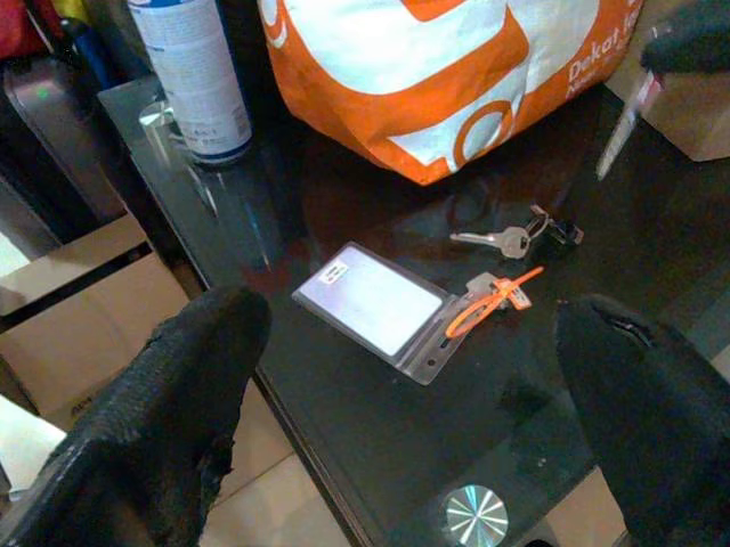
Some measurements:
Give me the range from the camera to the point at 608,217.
The point at 608,217 sits about 0.340 m away.

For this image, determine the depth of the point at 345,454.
Around 0.253 m.

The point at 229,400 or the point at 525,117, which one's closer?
The point at 229,400, it seems.

